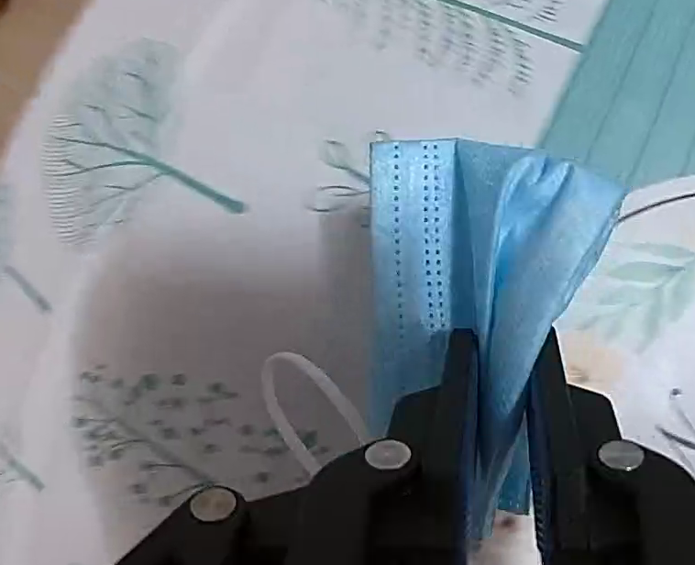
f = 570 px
Operator: How far away does point (286, 521) sit from the point where this was shot (cm)?
Robot: about 7.5cm
Operator: i need the depth for point (133, 377)
Measure in cm.
Robot: about 22.3cm
Operator: distance from camera to point (262, 9) (cm)?
Robot: about 22.7cm
Operator: Compare the depth of point (567, 343) and point (178, 63); which is closer to the camera?
Robot: point (567, 343)
Operator: Note to self: check how much farther point (649, 216) is from the camera than point (412, 245). Measure in cm.
Robot: about 4.8cm
Operator: Straight-line distance, point (262, 9) to point (178, 63) (cm)?
Robot: about 4.5cm
